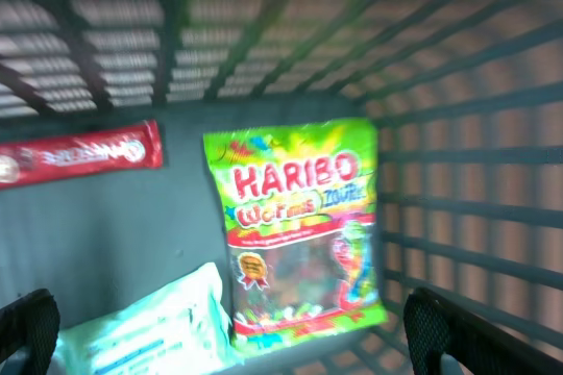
how far from the green candy bag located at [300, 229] are the gripper tips right now
about 17.6 cm
how far from the white packet are the gripper tips right now
about 17.5 cm
how far from the red bar are the gripper tips right now
about 19.0 cm
